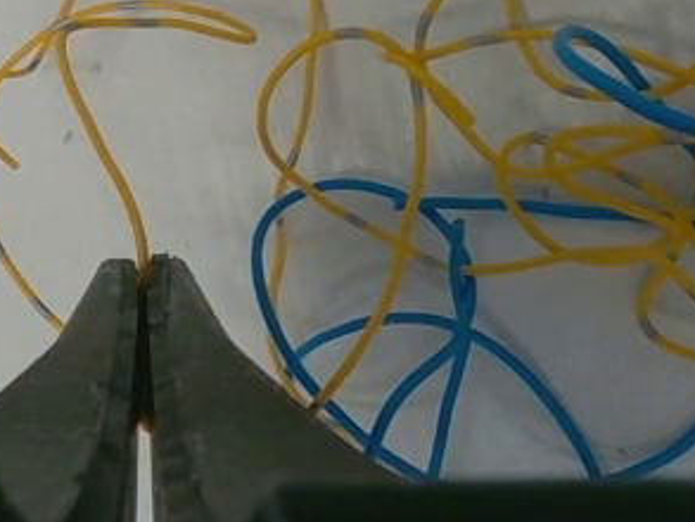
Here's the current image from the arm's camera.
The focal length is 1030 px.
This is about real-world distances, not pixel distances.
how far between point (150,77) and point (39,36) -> 31 mm.
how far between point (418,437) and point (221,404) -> 101 mm.
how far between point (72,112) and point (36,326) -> 50 mm.
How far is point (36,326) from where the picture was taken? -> 223 mm.
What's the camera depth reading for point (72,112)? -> 206 mm.
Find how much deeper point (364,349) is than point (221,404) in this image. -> 98 mm.
